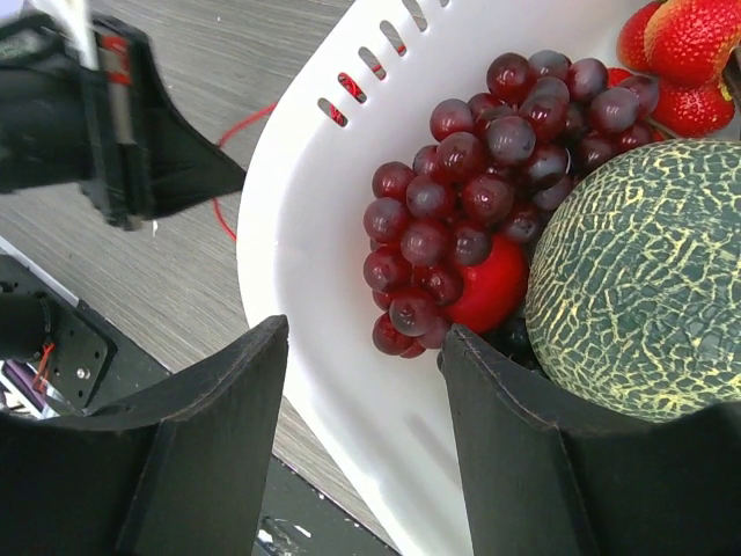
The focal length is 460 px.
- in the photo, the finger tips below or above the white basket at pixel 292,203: Below.
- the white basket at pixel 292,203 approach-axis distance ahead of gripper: 56 millimetres.
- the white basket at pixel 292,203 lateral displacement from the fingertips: Left by 29 millimetres.
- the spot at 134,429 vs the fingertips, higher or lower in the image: Lower.
